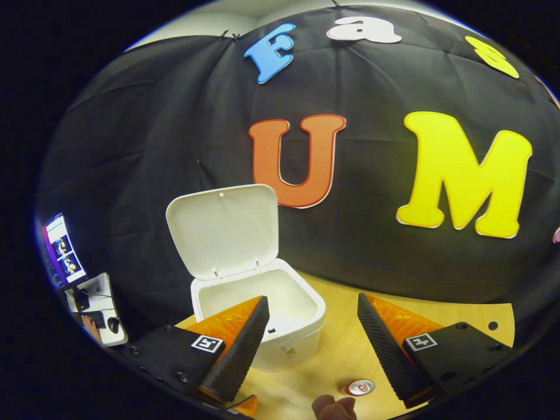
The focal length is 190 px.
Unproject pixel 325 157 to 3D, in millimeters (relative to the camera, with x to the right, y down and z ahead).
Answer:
(116, -161, 472)

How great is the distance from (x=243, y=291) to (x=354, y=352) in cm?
37.1

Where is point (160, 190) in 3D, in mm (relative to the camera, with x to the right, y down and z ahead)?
(-451, -85, 591)

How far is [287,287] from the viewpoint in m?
0.398

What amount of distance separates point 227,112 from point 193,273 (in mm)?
632

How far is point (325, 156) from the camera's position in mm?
469

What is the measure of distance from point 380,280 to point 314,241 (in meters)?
0.264

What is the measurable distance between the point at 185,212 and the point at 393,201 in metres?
0.440

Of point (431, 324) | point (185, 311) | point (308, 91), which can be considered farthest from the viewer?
point (185, 311)

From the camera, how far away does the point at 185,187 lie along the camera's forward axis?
2.231 feet

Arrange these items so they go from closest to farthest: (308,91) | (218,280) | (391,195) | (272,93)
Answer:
(218,280) → (391,195) → (308,91) → (272,93)

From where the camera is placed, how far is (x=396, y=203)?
15.27 inches

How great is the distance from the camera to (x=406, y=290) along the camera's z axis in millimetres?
455

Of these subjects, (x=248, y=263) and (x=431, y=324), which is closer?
(x=431, y=324)

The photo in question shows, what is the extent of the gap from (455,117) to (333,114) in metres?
0.318

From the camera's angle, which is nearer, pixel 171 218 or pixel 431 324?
pixel 431 324

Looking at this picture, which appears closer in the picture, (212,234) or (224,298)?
(212,234)

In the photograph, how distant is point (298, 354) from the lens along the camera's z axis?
0.894 ft

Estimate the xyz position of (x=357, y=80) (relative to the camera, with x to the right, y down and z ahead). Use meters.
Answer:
(0.177, -0.393, 0.348)

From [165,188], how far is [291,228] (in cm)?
50.4

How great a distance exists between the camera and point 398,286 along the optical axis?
46.6 centimetres

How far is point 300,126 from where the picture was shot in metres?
0.487

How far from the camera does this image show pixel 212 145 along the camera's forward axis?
0.698m
